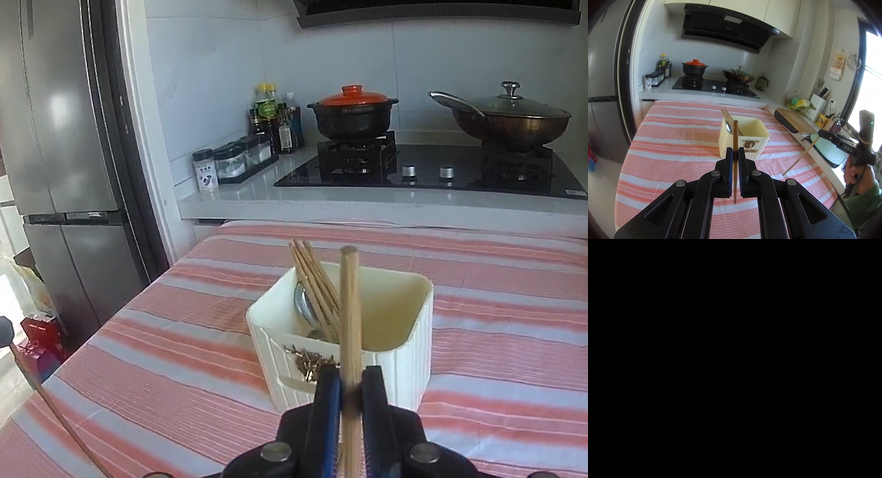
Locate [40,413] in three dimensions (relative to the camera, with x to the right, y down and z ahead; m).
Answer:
(-0.375, 0.234, 0.432)

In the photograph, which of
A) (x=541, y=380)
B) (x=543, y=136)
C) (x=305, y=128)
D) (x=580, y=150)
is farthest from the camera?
(x=305, y=128)

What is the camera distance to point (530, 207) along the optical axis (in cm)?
65.4

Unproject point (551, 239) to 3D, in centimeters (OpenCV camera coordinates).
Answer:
(48.8, -0.9, 62.8)

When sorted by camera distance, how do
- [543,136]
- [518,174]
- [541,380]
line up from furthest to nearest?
[518,174], [543,136], [541,380]

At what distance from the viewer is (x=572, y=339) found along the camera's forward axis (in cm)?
39.4

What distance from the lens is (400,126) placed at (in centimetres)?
124.4

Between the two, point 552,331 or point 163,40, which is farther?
point 163,40

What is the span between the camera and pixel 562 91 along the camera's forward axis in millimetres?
944

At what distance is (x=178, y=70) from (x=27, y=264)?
4.579 feet

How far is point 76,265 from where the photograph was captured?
4.292 feet

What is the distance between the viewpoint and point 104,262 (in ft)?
3.919

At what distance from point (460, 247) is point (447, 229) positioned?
73mm

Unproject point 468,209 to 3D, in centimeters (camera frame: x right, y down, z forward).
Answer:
(33.3, -6.1, 69.8)

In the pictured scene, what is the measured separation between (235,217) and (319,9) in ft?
2.386

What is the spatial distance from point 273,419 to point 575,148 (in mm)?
1199

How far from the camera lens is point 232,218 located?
94.8cm

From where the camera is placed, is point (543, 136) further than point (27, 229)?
No

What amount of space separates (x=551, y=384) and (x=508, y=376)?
0.177 ft

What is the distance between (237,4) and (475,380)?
4.218ft

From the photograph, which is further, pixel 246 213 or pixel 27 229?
pixel 27 229

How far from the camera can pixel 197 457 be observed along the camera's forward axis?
0.357 metres

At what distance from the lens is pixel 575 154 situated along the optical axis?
0.981 m
